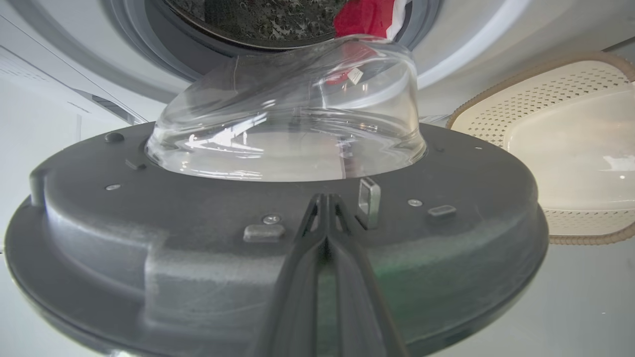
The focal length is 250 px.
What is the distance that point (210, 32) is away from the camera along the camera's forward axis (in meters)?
0.292

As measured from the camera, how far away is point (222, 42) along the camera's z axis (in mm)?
309

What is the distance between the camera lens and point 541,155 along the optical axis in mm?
386

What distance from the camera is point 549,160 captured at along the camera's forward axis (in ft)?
1.247

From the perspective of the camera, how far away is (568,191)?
1.180 feet

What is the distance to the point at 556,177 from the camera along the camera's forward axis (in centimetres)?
37.4

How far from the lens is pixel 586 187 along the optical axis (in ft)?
1.110
